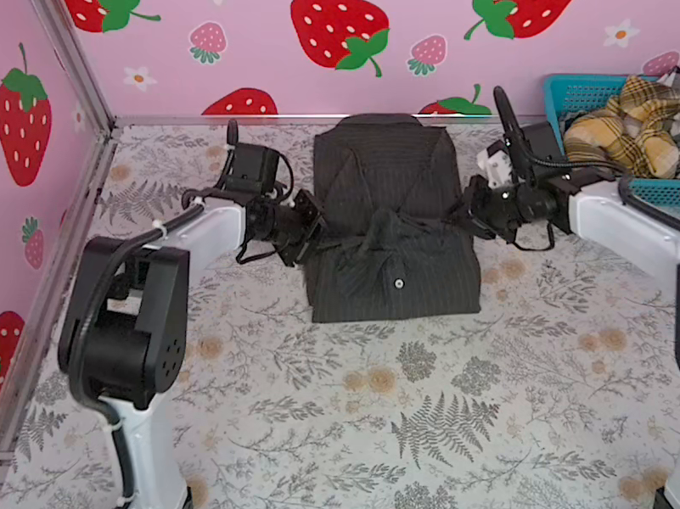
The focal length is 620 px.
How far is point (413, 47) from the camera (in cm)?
115.3
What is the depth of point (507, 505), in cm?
79.8
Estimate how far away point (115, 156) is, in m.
1.18
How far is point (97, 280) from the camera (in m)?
0.54
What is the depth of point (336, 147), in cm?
117.5
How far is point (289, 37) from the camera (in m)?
1.13
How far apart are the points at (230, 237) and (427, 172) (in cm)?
50.2
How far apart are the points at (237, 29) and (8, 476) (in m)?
0.76
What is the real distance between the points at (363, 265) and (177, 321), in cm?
42.1
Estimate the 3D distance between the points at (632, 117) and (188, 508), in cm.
92.5
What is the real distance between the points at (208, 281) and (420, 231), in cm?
35.7
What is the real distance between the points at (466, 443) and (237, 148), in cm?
50.7
